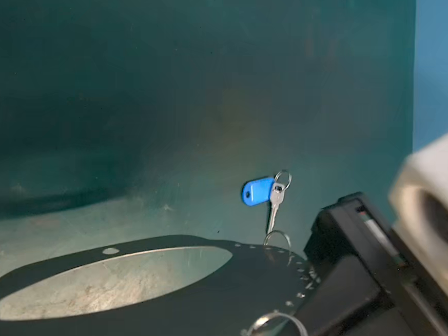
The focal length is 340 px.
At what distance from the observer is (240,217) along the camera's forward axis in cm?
32.9

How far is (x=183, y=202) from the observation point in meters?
0.29

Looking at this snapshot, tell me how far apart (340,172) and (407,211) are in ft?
1.23

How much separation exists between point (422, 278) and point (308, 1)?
1.085 feet

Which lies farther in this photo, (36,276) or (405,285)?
(36,276)

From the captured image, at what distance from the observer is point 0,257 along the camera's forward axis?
208mm

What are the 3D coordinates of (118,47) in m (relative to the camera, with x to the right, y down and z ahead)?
(-0.069, -0.074, 0.247)

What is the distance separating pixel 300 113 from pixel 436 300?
10.98 inches

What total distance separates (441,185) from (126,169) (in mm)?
215

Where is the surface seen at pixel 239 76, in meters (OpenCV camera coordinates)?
(0.016, -0.076, 0.320)

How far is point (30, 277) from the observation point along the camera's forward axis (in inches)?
8.14

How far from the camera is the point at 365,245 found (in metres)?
0.14

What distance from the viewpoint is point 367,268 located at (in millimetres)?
135

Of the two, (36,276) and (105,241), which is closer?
(36,276)

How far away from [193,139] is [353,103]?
10.74 inches

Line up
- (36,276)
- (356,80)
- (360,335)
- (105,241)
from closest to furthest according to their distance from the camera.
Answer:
1. (360,335)
2. (36,276)
3. (105,241)
4. (356,80)

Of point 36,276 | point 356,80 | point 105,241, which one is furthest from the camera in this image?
point 356,80

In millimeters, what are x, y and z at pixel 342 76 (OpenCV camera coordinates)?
(157, -110, 440)

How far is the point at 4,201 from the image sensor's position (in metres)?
0.21

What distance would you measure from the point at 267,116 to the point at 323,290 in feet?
0.76

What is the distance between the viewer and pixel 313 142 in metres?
0.40

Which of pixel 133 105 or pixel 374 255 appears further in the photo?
pixel 133 105

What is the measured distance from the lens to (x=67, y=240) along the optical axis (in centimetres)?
23.0
